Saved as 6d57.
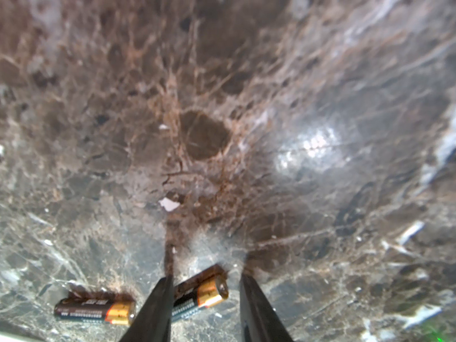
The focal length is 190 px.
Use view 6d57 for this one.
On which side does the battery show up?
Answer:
left
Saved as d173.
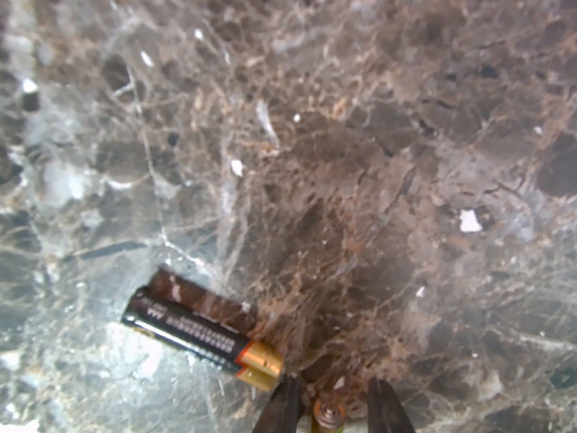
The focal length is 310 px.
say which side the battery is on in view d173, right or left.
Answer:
left
